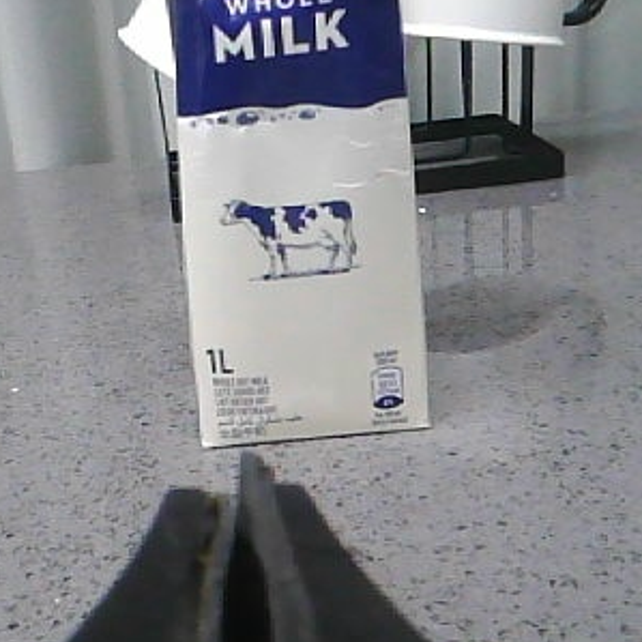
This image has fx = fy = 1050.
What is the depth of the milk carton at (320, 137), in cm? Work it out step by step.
Actual span ≈ 6.5 cm
Edges: (179, 147), (409, 131)
Span in the image = √((409 - 179)² + (147 - 131)²) = 231 px
Distance from the camera = focal length × actual span / span in the image = 1050 × 6.5 / 231 = 29.5 cm
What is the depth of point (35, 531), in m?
0.31
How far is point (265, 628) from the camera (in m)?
0.09
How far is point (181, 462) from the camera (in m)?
0.34
